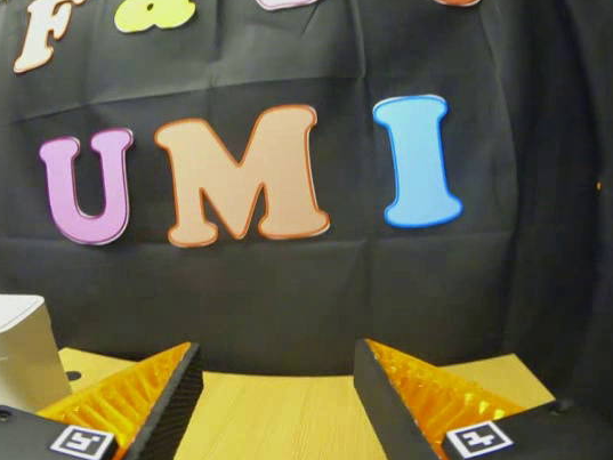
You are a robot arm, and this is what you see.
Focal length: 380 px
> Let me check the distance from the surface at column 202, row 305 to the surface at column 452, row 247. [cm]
54.2 centimeters.
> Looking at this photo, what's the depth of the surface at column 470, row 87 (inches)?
27.9 inches.
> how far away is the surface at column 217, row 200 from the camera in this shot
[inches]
29.8 inches.
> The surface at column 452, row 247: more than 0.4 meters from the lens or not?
Yes.
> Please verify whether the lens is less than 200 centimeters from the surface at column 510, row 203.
Yes.
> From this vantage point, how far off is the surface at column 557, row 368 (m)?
0.744 meters.
